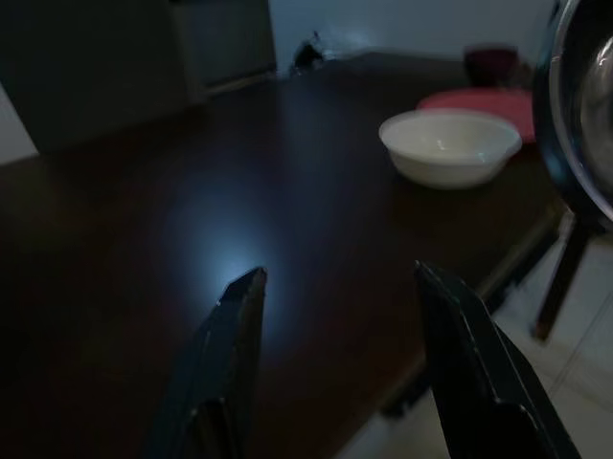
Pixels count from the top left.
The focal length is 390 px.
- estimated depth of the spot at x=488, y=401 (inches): 2.6
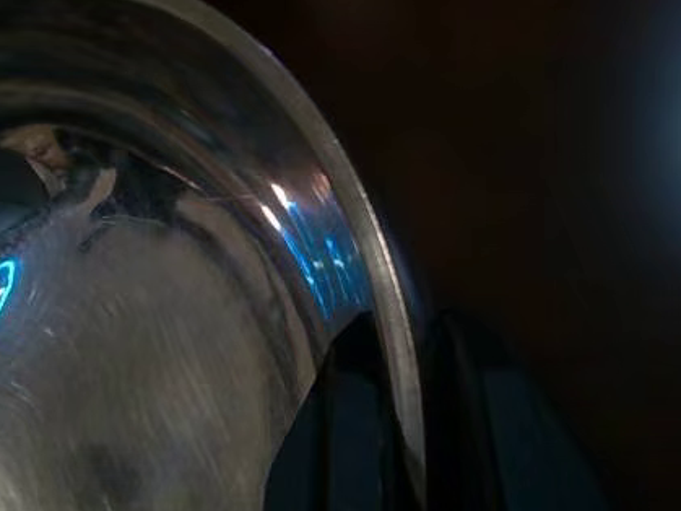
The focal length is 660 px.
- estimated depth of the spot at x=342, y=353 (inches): 3.5
